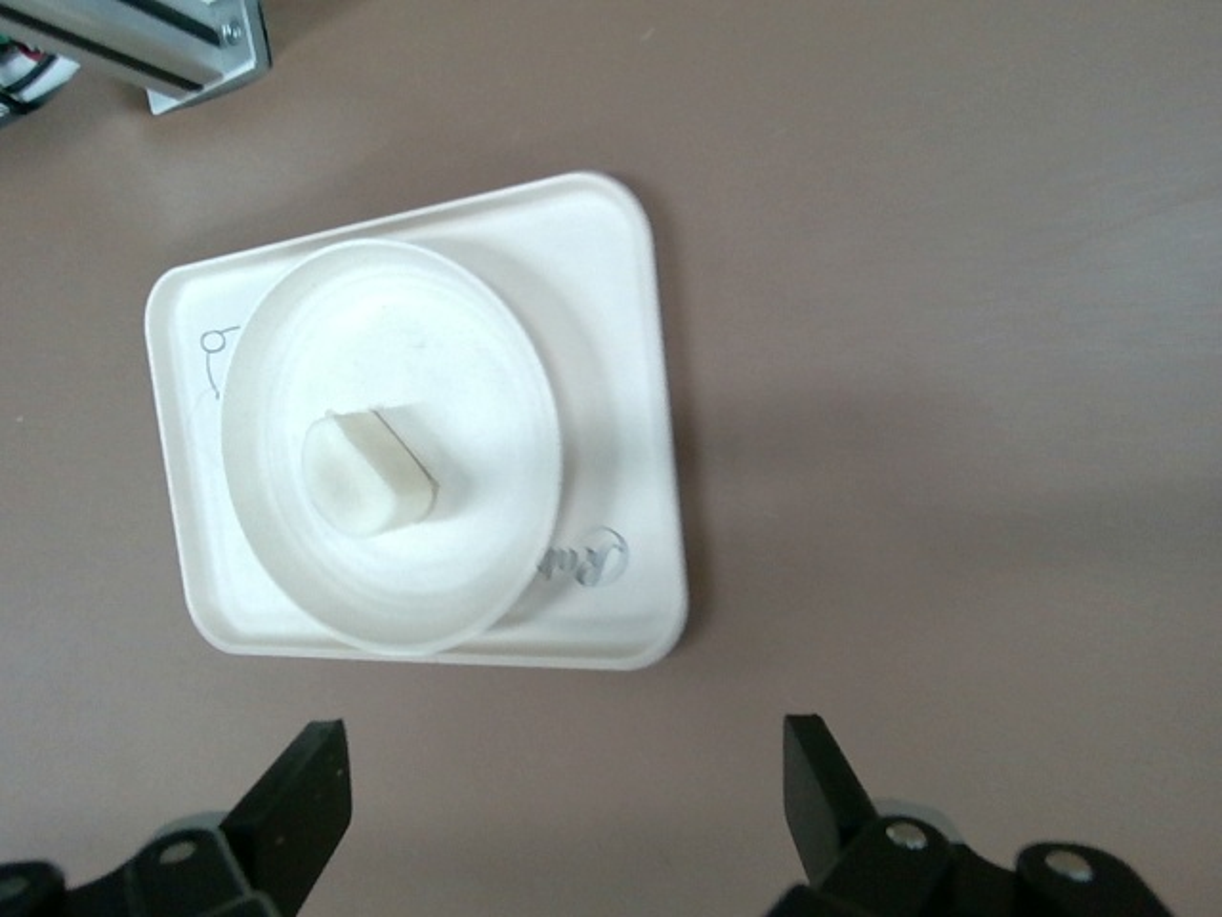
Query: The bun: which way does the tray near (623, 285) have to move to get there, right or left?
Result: Left.
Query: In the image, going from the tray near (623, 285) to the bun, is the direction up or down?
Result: Down.
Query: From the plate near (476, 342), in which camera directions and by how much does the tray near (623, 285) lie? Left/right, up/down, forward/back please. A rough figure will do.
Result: 3 inches to the right, 1 inch up, 1 inch back.
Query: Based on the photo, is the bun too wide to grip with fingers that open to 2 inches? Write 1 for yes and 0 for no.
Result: 1
